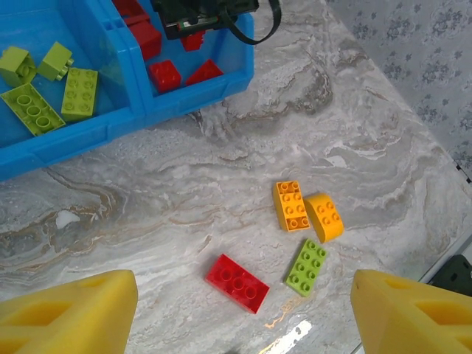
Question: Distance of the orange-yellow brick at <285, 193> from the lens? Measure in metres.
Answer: Approx. 0.370 m

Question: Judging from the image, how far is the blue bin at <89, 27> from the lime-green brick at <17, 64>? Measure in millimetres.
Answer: Approx. 90 mm

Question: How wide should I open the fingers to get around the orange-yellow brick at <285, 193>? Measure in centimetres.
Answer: Approx. 3.4 cm

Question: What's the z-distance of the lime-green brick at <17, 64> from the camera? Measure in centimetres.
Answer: Approx. 30.8 cm

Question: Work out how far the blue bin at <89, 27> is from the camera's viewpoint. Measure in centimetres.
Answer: Approx. 30.1 cm

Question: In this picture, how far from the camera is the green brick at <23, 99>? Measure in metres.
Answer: Approx. 0.309 m

